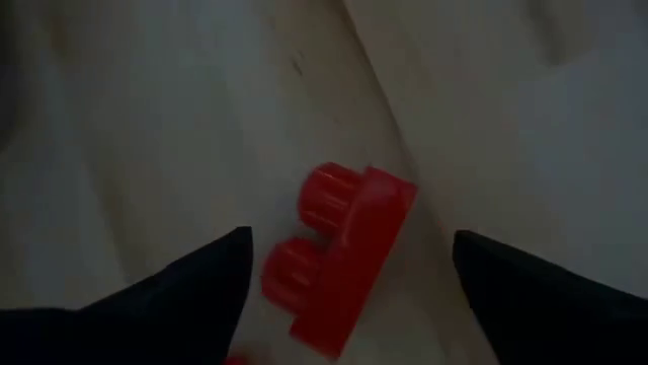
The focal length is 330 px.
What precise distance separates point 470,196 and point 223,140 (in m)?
0.108

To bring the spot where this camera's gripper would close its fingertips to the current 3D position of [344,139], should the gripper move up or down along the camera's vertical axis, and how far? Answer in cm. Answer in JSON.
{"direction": "up", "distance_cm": 3.8}

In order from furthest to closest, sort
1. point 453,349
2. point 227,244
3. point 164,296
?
point 453,349
point 227,244
point 164,296

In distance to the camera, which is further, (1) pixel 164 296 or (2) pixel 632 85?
(2) pixel 632 85

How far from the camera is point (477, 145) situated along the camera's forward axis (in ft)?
0.447

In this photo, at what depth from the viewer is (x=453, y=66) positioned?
0.141 metres

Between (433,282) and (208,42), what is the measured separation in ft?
0.477

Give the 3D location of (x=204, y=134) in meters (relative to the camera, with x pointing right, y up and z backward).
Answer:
(-0.054, 0.022, -0.147)

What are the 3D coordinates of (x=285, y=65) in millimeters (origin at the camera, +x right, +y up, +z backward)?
(-18, 53, -147)

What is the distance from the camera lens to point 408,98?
141 mm

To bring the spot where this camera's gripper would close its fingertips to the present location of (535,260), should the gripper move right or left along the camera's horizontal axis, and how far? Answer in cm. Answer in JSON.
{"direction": "right", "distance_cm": 4.1}

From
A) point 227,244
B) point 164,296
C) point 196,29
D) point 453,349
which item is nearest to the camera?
point 164,296

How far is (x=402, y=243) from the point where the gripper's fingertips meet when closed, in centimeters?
3.4

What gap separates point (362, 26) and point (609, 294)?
12.9 centimetres

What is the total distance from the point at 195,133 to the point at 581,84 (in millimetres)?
166

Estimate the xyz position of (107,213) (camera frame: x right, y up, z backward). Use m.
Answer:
(-0.098, -0.013, -0.148)

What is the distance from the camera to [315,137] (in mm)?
142

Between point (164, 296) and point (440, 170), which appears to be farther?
point (440, 170)

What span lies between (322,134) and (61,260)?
0.431 feet

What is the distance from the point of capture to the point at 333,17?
0.484 feet

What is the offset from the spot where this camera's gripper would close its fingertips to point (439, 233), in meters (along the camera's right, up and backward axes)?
(0.036, -0.002, -0.024)

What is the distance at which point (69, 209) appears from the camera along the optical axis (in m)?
0.150

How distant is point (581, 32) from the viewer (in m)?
0.138

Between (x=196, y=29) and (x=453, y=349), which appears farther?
(x=196, y=29)

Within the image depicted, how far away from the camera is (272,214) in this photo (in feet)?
0.460

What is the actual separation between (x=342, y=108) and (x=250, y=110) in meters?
0.041

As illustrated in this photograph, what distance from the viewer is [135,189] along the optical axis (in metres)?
0.147
